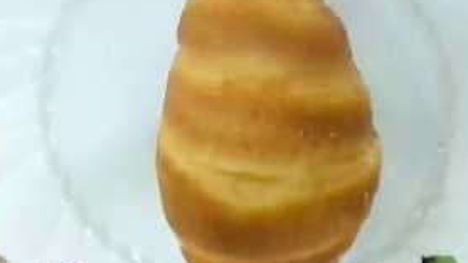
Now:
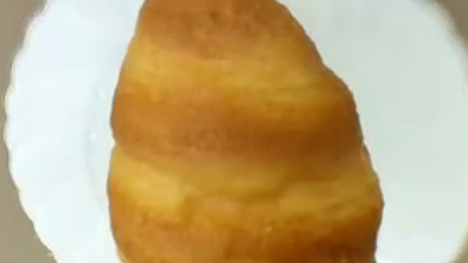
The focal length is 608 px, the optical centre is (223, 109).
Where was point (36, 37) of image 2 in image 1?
out of view
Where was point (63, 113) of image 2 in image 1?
[7, 76]
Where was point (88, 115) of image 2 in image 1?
[39, 76]
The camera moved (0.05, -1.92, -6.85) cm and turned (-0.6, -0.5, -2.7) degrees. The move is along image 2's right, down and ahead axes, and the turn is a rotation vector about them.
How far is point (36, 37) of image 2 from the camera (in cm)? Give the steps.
Same point in image 1: out of view, so can't triangulate
Depth ≈ 25.6 cm
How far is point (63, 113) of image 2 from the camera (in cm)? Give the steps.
Same point in image 1: (7, 76)
Lens distortion: too large to triangulate
Depth ≈ 27.3 cm
